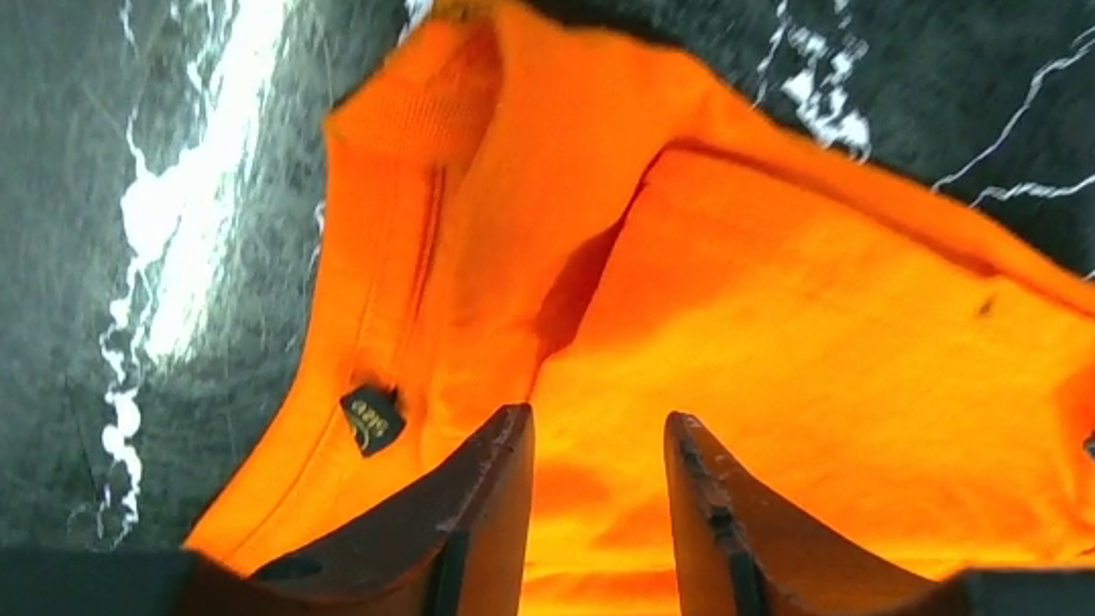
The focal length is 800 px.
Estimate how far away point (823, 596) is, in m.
0.066
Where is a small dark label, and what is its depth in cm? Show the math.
Position in the image: (369, 407)
Edge pixels: (350, 427), (397, 408)
Size in the image = sqrt((397 - 350)^2 + (427 - 408)^2) = 51 px
Actual size: about 1.1 cm
Depth = focal length * actual size / size in the image = 800 * 1.1 / 51 = 17.3 cm
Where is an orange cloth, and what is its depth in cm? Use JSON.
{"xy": [572, 228], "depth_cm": 15.6}
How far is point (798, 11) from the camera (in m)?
0.168
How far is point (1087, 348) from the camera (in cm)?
20.9
